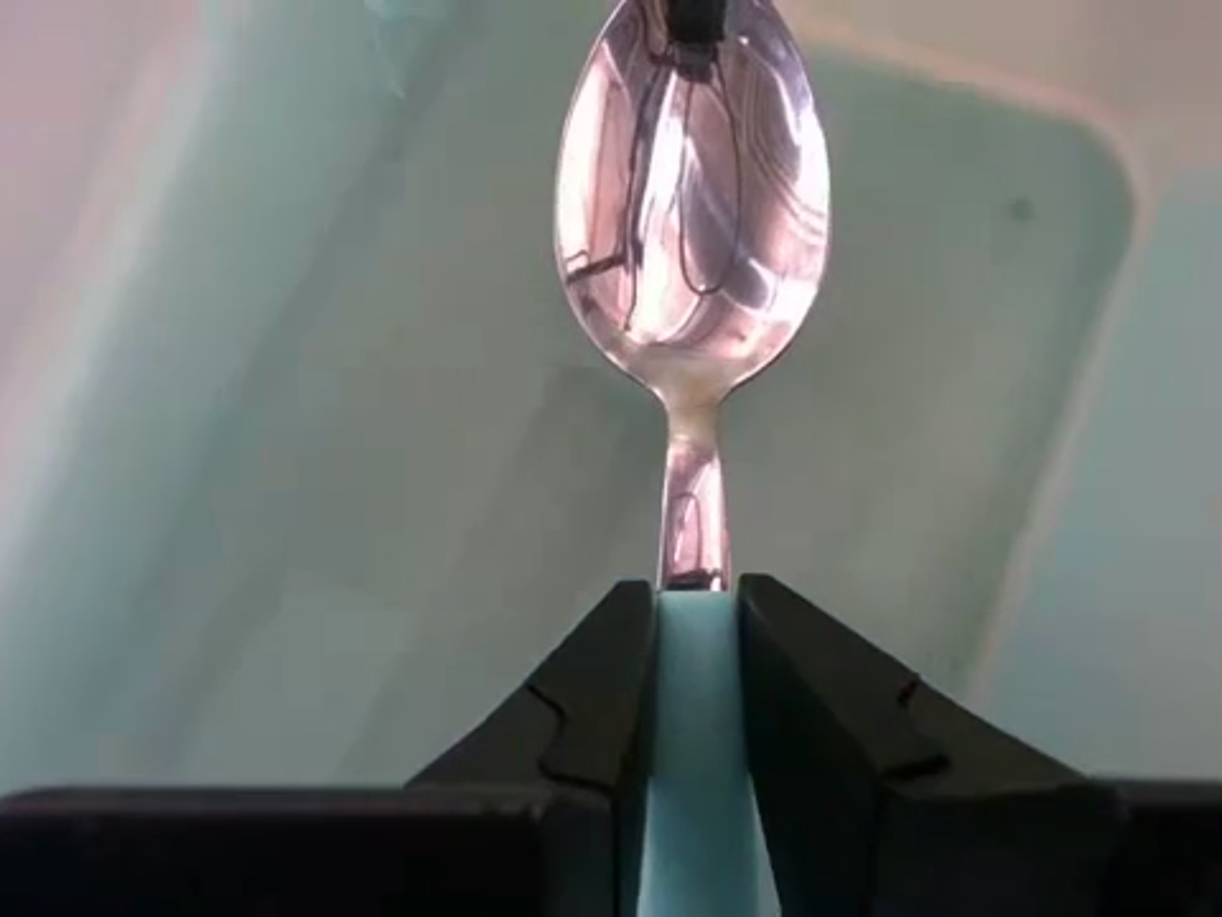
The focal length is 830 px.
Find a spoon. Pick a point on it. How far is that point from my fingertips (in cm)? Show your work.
Where the fingertips would meet: pixel (692, 611), depth ≈ 11.0 cm
Spoon: pixel (691, 240), depth ≈ 10.2 cm
Ahead = object depth − fingertip depth = 10.2 − 11.0 = -0.8 cm
Right of the fingertips ≈ -0.1 cm
Down from the fingertips ≈ -4.7 cm
Total distance = √(ahead² + right² + down²) = √((-0.8)² + (-0.1)² + (-4.7)²) = 4.8 cm
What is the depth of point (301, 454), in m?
0.142
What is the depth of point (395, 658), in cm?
13.6
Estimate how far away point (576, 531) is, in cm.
13.5
